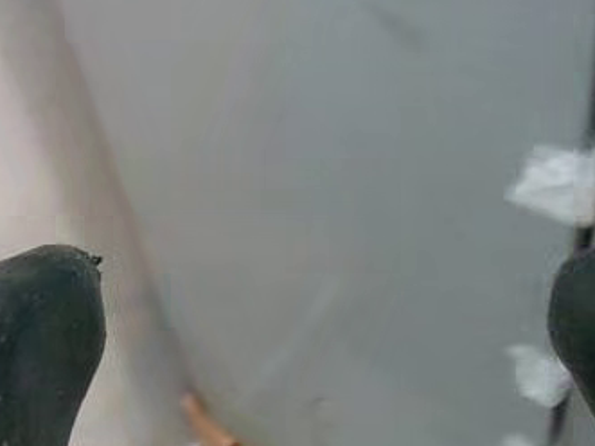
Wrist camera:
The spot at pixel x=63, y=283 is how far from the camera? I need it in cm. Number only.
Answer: 8.8
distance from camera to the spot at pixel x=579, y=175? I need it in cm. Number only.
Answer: 31.0
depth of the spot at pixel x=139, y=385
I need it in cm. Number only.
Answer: 84.1
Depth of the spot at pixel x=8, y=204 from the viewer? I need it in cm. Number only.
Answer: 66.7
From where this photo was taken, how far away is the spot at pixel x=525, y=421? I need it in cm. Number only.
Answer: 42.5
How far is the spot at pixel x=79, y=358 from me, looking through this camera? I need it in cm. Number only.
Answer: 9.5
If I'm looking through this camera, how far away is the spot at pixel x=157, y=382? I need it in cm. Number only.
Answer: 85.6
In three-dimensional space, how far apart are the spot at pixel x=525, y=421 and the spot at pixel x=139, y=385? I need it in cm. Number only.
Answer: 52.6
